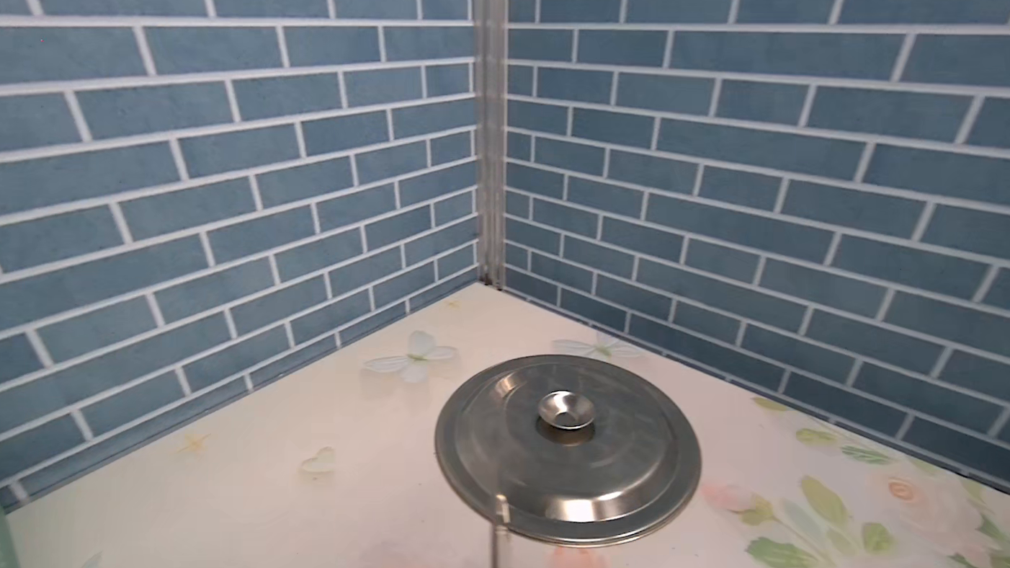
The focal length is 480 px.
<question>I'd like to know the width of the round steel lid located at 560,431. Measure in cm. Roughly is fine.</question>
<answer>Maybe 26 centimeters.</answer>
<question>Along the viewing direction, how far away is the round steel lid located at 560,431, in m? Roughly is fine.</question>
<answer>Maybe 0.47 meters.</answer>
